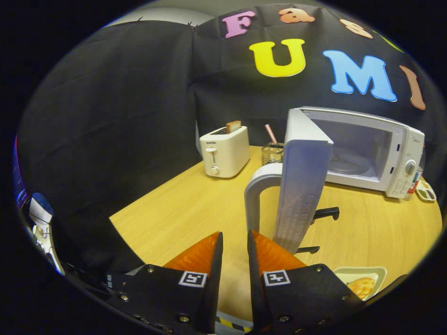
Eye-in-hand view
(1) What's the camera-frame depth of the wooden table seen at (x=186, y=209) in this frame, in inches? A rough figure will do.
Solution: 16 inches
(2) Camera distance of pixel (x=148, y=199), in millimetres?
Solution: 467 millimetres
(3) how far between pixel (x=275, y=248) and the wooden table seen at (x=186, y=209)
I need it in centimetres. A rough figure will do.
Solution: 34 centimetres
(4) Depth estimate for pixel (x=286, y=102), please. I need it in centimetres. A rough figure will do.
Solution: 66 centimetres
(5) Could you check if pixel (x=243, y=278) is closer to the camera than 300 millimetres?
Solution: yes
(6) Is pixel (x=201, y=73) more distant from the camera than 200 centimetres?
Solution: no
